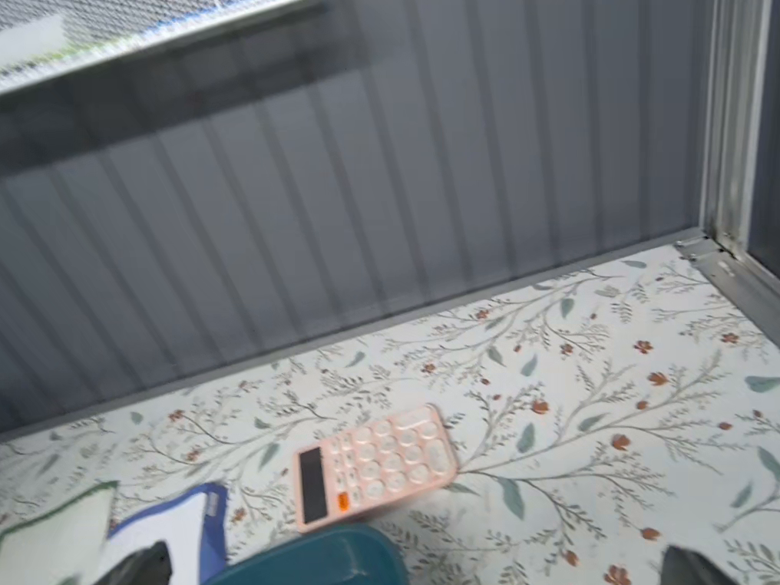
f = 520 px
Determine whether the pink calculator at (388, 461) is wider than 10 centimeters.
No.
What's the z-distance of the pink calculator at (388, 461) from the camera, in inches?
18.2 inches or so.
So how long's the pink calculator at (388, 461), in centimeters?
That's around 14.3 centimeters.
